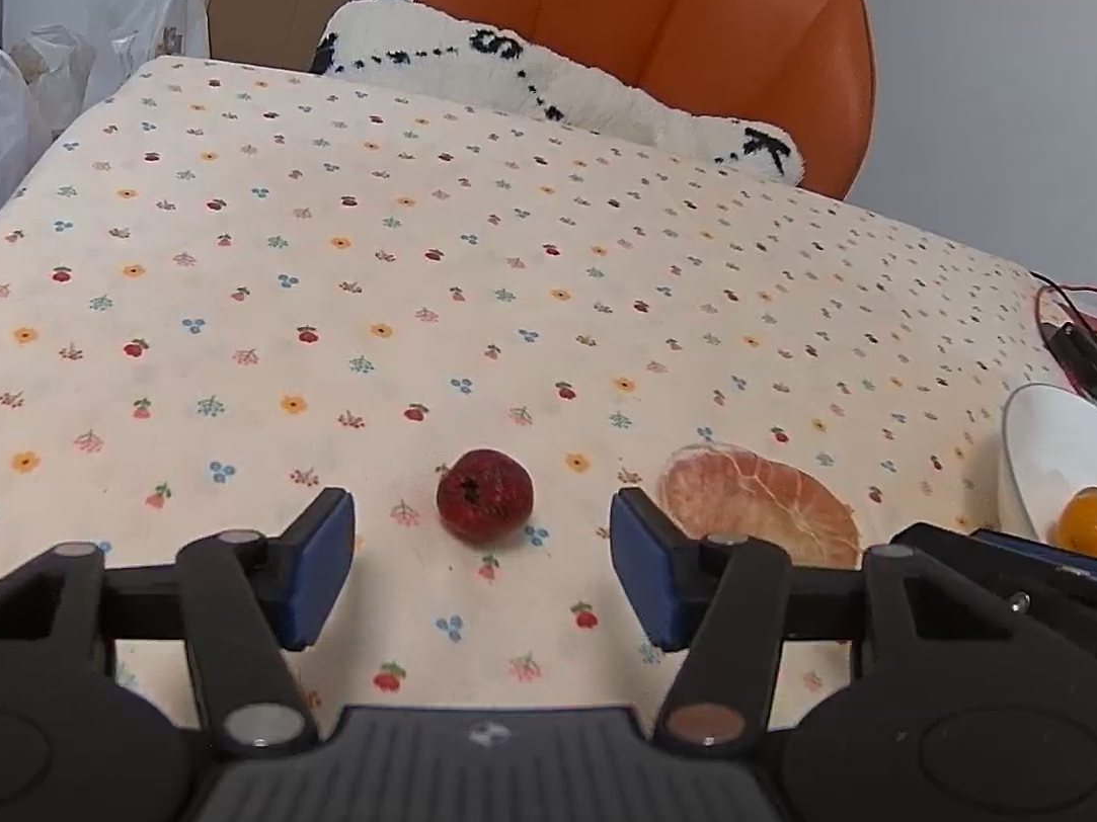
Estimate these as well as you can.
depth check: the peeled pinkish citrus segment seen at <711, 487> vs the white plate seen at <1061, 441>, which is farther Between the white plate seen at <1061, 441> and the peeled pinkish citrus segment seen at <711, 487>, the one that lies farther from the camera is the white plate.
